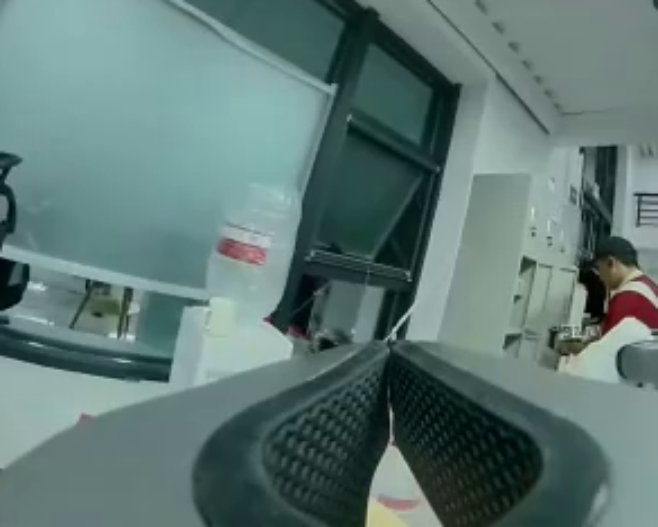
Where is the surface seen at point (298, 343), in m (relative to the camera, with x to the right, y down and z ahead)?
(-0.212, 0.554, 2.409)

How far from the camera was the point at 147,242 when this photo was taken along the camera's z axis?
4.656 feet

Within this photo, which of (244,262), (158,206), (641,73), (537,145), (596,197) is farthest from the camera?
(596,197)

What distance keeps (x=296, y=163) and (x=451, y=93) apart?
1.398 metres

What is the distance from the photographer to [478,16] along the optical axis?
5.471 ft

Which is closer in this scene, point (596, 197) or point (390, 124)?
point (390, 124)

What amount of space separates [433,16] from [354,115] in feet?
2.582

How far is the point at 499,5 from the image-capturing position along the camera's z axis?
1.551m

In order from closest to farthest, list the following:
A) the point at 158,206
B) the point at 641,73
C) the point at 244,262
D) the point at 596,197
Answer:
the point at 244,262
the point at 158,206
the point at 641,73
the point at 596,197

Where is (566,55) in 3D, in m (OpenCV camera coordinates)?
(1.688, -1.426, 1.745)

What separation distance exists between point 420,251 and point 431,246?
0.083 m

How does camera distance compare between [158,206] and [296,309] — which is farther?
[296,309]

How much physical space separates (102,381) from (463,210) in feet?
6.848

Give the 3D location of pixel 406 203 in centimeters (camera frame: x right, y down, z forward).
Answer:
(54.3, -41.0, 231.4)

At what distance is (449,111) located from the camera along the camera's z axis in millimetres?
2203

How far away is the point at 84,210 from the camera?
4.087 ft

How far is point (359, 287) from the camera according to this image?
264.6cm

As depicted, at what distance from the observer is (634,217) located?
5872 mm

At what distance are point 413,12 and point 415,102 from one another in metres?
0.735

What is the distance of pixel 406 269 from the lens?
2256 mm

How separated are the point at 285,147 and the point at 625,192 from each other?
762.2cm

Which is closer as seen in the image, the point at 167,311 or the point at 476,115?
the point at 167,311

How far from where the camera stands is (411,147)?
2.002 m
